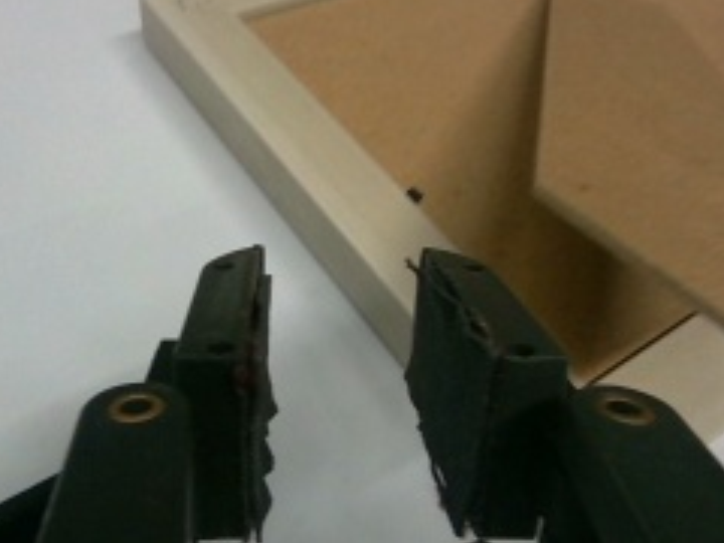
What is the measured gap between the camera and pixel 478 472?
0.082 meters

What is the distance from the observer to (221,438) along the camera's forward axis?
7.7 cm

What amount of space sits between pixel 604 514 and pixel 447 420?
0.029 m

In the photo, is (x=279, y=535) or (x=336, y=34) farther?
(x=336, y=34)

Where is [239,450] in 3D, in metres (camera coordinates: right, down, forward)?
(-0.015, 0.022, 0.077)

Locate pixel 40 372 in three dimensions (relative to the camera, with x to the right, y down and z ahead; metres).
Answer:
(-0.075, 0.024, 0.145)

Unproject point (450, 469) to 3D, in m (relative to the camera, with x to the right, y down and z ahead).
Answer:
(0.012, 0.026, 0.089)

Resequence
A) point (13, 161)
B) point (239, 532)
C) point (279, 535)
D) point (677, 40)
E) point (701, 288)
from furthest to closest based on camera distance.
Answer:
point (677, 40) → point (13, 161) → point (279, 535) → point (701, 288) → point (239, 532)

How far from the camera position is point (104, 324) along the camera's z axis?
0.156 meters

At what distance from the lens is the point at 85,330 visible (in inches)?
6.06

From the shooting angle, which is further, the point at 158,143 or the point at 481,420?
the point at 158,143

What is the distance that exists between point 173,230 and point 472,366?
4.57 inches

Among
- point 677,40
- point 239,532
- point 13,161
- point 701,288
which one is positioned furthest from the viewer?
point 677,40

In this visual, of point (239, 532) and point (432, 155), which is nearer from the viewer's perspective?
point (239, 532)

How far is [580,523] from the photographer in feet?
0.234

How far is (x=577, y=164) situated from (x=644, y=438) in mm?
75

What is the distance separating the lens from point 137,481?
58 millimetres

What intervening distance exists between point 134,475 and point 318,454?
9.1 cm

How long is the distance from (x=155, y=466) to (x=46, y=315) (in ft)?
0.364

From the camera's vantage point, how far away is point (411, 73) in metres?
0.212

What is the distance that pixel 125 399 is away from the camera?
7.0 cm

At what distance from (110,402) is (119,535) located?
0.020m

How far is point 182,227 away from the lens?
178 mm
